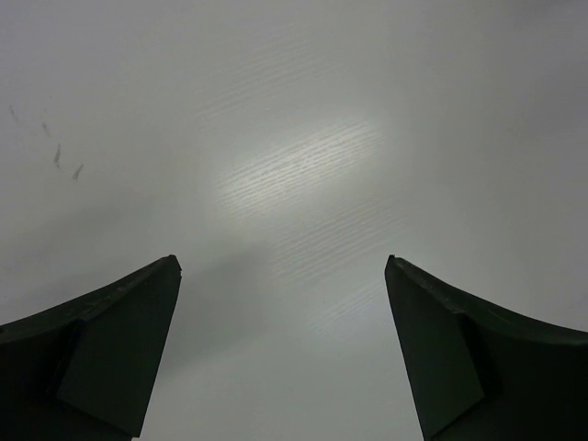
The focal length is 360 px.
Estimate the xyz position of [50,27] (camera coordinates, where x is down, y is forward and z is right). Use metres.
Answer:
(-0.140, 0.257, -0.178)

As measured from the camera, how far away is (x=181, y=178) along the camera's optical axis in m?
0.285

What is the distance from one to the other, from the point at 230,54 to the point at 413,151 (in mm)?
187

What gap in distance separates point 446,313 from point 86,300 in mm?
94

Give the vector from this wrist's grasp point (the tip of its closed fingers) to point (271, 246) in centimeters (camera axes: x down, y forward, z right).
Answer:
(0.3, 15.8, -1.5)

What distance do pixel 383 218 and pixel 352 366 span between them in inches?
5.52

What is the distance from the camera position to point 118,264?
274 mm

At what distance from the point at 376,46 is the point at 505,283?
0.909 ft

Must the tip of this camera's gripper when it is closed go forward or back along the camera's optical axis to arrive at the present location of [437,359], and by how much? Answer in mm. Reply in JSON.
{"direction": "back", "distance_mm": 53}

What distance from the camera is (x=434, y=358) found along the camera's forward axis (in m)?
0.098

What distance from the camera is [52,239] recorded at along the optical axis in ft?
0.857

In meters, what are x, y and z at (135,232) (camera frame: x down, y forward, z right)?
(0.009, 0.277, -0.125)

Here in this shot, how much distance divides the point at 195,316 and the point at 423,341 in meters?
0.224

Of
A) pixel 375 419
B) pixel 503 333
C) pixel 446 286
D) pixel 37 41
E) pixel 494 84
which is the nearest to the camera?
pixel 503 333

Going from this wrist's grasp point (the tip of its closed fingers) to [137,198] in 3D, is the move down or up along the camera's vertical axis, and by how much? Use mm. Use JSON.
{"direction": "up", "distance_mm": 35}

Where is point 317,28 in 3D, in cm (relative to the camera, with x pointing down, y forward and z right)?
(-16.9, 31.3, 1.7)

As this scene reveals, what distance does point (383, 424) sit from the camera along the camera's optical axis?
34.3cm

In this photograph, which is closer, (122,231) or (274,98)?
(122,231)

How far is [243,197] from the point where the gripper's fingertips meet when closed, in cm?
16.0

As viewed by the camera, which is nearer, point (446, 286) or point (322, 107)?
point (446, 286)

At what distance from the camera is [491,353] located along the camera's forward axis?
0.226 ft

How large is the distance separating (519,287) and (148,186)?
38.5 centimetres

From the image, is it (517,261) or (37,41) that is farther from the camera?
(517,261)

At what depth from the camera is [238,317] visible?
301mm

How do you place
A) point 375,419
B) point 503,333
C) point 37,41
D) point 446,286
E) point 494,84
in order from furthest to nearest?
point 494,84, point 375,419, point 37,41, point 446,286, point 503,333

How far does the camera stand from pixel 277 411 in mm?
313

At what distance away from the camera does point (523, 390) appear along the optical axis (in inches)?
2.38
